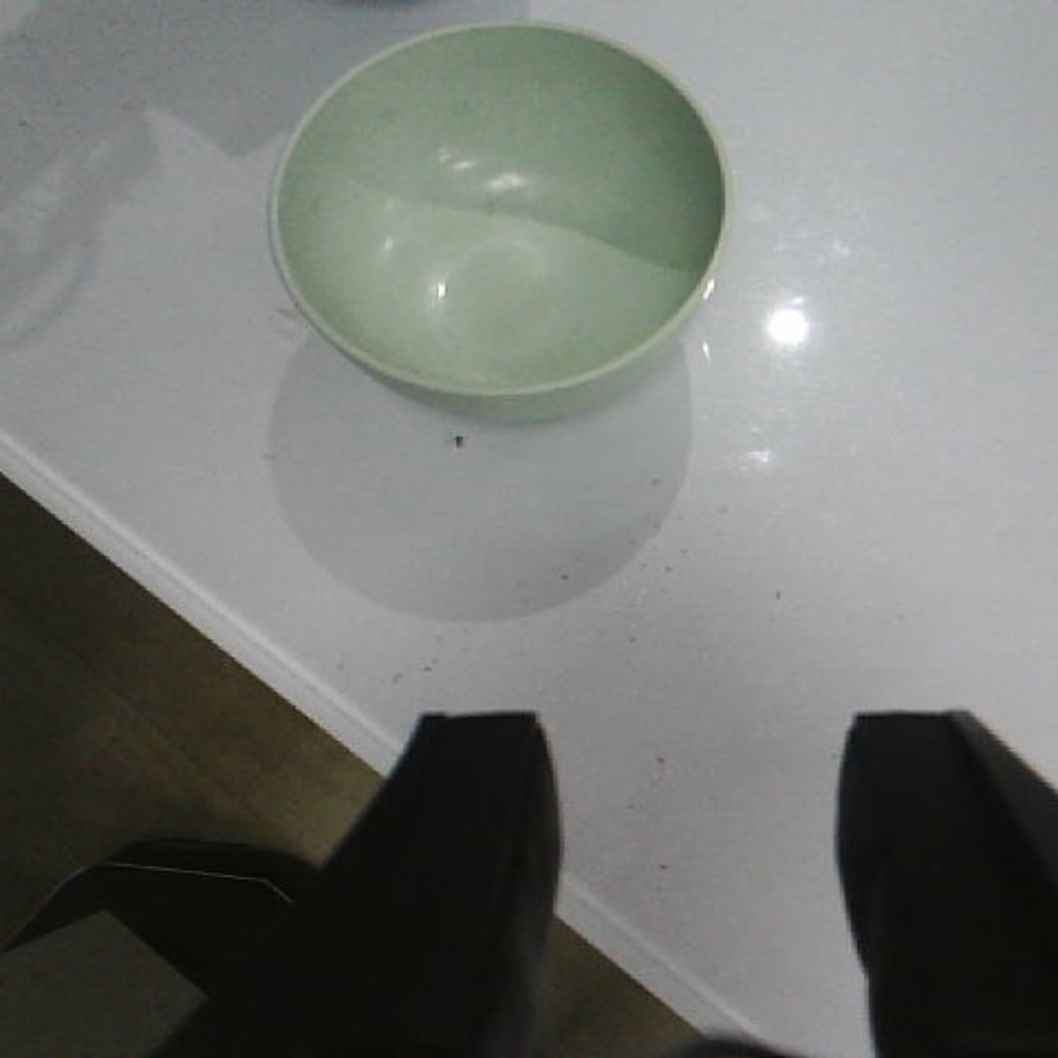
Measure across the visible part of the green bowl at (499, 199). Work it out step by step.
Actual size ≈ 12.7 cm
Opposite edges: (270, 210), (724, 210)
Apparent size = 724 − 270 = 454 px
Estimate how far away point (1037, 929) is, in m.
0.080
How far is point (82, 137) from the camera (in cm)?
39.3
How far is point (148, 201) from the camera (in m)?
0.383
